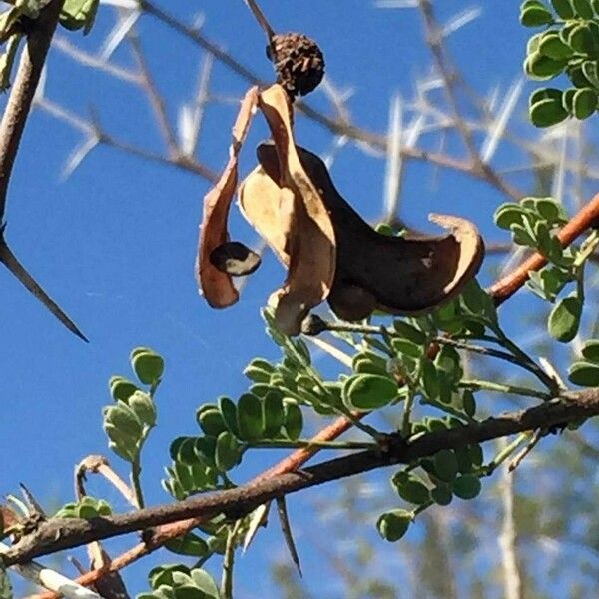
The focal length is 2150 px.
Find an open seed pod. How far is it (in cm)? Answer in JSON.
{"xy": [296, 222], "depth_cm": 26.3}
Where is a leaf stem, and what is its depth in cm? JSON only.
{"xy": [309, 444], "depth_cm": 30.0}
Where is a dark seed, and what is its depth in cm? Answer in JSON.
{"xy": [235, 259], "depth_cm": 27.3}
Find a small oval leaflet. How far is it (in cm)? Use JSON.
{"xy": [368, 391], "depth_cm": 29.4}
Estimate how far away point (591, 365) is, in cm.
31.2
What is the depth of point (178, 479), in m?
0.299
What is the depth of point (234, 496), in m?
0.287
